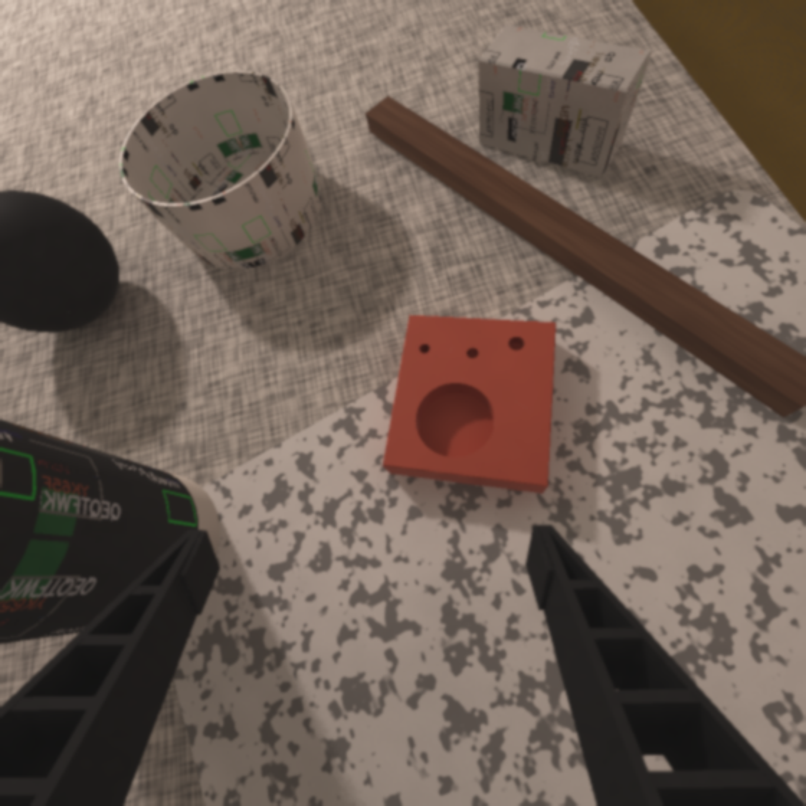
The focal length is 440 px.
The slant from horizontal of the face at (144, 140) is 89°.
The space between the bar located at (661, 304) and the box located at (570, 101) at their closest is 1.6 centimeters.
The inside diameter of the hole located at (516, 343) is 0.6 centimeters.
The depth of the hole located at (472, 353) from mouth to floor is 0.4 centimeters.
